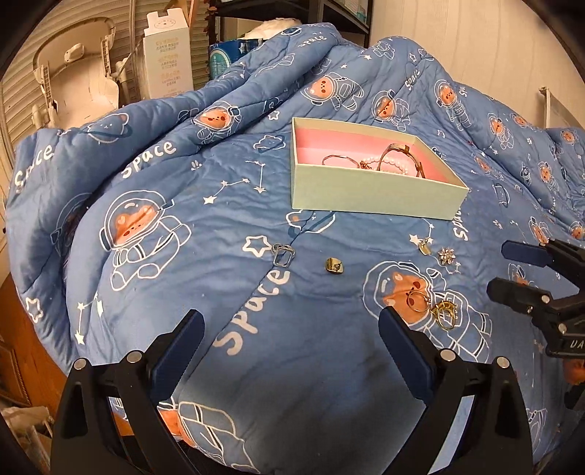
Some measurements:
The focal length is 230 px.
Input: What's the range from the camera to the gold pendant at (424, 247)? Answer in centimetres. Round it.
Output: about 19 centimeters
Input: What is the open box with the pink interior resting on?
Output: It is resting on the blue astronaut-print fabric.
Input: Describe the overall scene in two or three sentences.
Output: A blue quilted fabric printed with cartoon astronauts and stars is spread out, with small metallic jewelry pieces scattered over it and an open box resting on it. Black gripper fingers reach in from the bottom edge, and another black gripper is at the right. Behind the fabric are a pale chair-like object, a carton and some shelving.
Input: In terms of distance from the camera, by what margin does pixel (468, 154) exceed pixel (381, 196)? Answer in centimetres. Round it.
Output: about 18 centimeters
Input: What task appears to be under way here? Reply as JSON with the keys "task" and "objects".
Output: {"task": "sorting or collecting small jewelry", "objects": ["small jewelry pieces", "open box"]}
